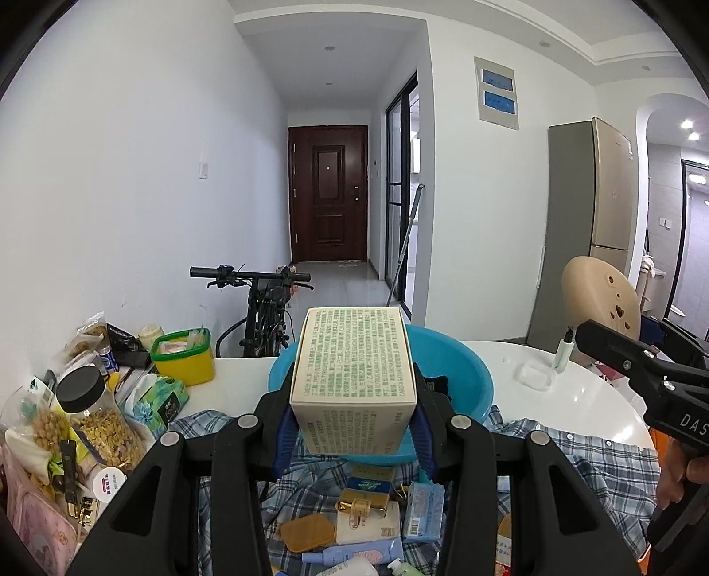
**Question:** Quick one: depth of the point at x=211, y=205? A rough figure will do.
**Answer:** Looks like 126 cm.

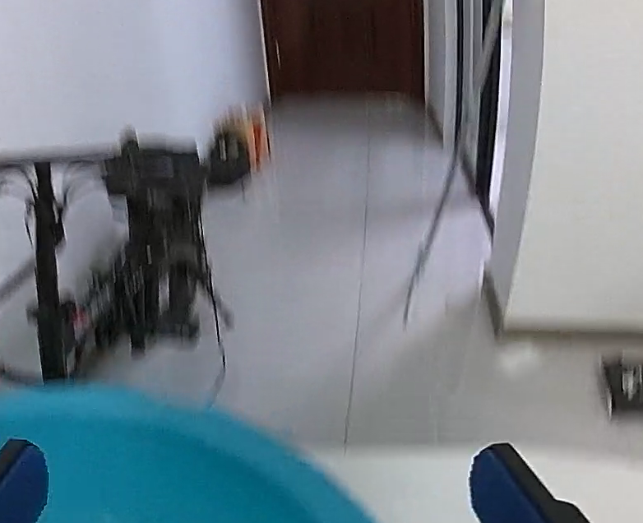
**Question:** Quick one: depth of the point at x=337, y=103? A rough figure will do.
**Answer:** Looks like 387 cm.

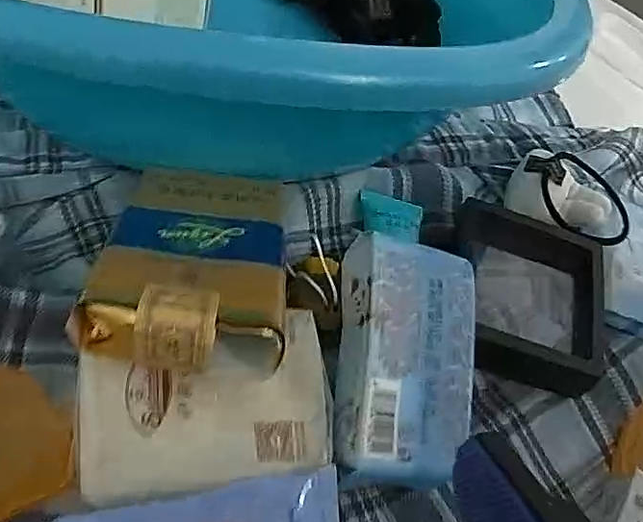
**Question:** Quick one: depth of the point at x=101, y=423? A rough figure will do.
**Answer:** Looks like 15 cm.

